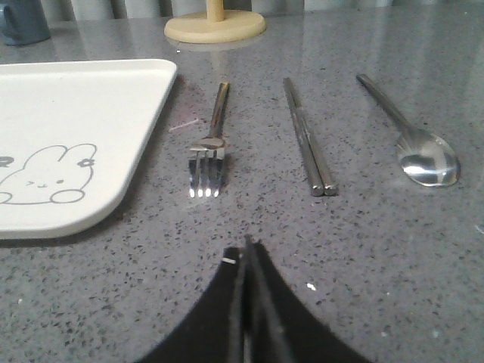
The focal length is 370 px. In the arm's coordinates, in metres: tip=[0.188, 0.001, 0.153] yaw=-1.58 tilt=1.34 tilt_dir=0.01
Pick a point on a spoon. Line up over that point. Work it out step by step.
Spoon: pixel (420, 147)
Where the gripper would land: (259, 358)
Gap right in the picture ≈ 0.114 m
Gap up in the picture ≈ 0.140 m
Picture right, in the arm's axes = (cos(yaw), sin(yaw)) = (cos(-1.58), sin(-1.58)) = (-0.009, -1.000)
Picture up, in the arm's axes = (-sin(yaw), cos(yaw)) = (1.000, -0.009)
Move = gap right × picture right + gap up × picture up = 0.114 × (-0.009, -1.000) + 0.140 × (1.000, -0.009) = (0.139, -0.115) m
Goal = tip + move = (0.188, 0.001) + (0.139, -0.115) = (0.327, -0.114) m
Length of the move = √(0.139² + (-0.115)²) = 0.180 m
Lined up before the move (within 0.02 m)? 0.180 ≥ 0.02, so no
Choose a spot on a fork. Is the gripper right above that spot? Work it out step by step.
Fork: pixel (209, 147)
Where the gripper would land: (259, 358)
Gap right in the picture ≈ -0.024 m
Gap up in the picture ≈ 0.121 m
Picture right, in the arm's axes = (cos(yaw), sin(yaw)) = (cos(-1.58), sin(-1.58)) = (-0.009, -1.000)
Picture up, in the arm's axes = (-sin(yaw), cos(yaw)) = (1.000, -0.009)
Move = gap right × picture right + gap up × picture up = -0.024 × (-0.009, -1.000) + 0.121 × (1.000, -0.009) = (0.121, 0.023) m
Goal = tip + move = (0.188, 0.001) + (0.121, 0.023) = (0.309, 0.024) m
Length of the move = √(0.121² + 0.023²) = 0.123 m
Lined up (within 0.02 m)? 0.123 ≥ 0.02, so no
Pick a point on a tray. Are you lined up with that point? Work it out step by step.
Tray: pixel (53, 144)
Where the gripper would land: (259, 358)
Gap right in the picture ≈ -0.150 m
Gap up in the picture ≈ 0.169 m
Picture right, in the arm's axes = (cos(yaw), sin(yaw)) = (cos(-1.58), sin(-1.58)) = (-0.009, -1.000)
Picture up, in the arm's axes = (-sin(yaw), cos(yaw)) = (1.000, -0.009)
Move = gap right × picture right + gap up × picture up = -0.150 × (-0.009, -1.000) + 0.169 × (1.000, -0.009) = (0.170, 0.148) m
Goal = tip + move = (0.188, 0.001) + (0.170, 0.148) = (0.358, 0.149) m
Length of the move = √(0.170² + 0.148²) = 0.225 m
Lined up (within 0.02 m)? 0.225 ≥ 0.02, so no
